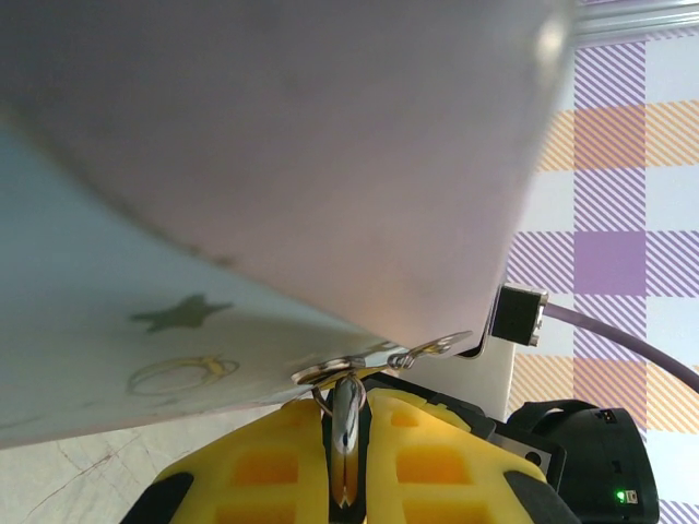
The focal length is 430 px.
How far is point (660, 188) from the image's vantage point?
57.1cm

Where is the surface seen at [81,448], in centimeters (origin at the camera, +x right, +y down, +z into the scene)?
(-8.0, 5.7, 13.0)

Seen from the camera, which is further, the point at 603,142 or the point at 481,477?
the point at 603,142

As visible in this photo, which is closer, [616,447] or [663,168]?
[616,447]

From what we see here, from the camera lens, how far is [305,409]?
0.275 feet

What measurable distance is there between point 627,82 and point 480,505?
0.711 meters

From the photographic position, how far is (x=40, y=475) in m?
0.119

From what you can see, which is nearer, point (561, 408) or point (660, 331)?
point (561, 408)

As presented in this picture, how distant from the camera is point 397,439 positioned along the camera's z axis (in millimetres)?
72

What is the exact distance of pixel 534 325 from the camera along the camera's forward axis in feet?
0.580

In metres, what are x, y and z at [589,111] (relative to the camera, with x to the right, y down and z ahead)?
(0.349, -0.215, 0.603)

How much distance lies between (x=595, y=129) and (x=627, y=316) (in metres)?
0.263

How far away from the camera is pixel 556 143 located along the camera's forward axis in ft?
2.011

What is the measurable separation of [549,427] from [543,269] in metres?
0.425

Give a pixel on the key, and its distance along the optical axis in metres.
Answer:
[347, 413], 0.071 metres

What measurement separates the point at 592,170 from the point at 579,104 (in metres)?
0.099

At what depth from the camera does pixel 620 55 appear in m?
0.594

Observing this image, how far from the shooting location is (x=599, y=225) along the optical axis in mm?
590
